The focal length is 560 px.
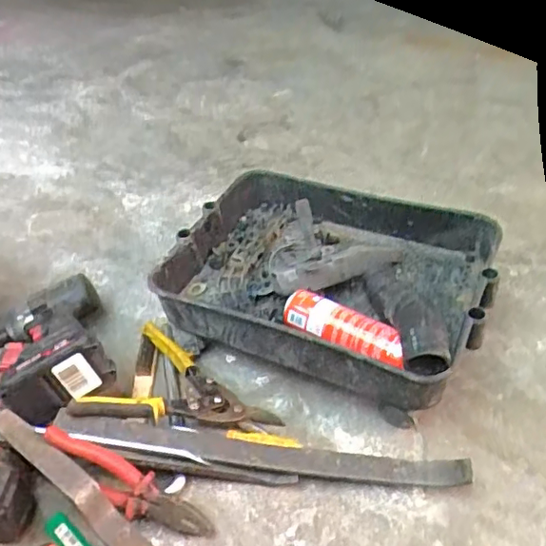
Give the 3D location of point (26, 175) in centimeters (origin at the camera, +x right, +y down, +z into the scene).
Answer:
(-49.9, -19.7, 112.6)

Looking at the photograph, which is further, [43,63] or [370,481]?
[43,63]

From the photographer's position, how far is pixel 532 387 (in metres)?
0.695

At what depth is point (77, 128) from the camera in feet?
4.395

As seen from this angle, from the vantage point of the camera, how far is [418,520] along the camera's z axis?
580mm

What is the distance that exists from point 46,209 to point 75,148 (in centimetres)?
30.1

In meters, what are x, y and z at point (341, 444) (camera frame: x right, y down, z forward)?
(0.081, 0.202, 0.655)

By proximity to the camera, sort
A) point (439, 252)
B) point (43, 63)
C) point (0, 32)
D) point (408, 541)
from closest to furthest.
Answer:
1. point (408, 541)
2. point (439, 252)
3. point (43, 63)
4. point (0, 32)

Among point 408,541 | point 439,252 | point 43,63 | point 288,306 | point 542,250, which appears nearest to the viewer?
point 408,541

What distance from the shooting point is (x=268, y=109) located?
134.9 centimetres

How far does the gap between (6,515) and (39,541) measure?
51 mm

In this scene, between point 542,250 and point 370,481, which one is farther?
point 542,250

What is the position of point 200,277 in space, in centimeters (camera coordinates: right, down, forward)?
(-10.6, 0.6, 81.2)

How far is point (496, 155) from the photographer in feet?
3.572

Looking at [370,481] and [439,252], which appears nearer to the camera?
[370,481]

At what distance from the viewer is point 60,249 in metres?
0.973

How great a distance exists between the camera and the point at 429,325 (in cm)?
58.7

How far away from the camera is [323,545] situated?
1.876 ft

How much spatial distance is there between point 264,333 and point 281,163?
1.955ft

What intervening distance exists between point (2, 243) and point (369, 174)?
69.0 centimetres

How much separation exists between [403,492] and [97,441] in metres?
0.338

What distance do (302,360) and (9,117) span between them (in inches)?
43.92

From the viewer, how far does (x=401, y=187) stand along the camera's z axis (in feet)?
3.411
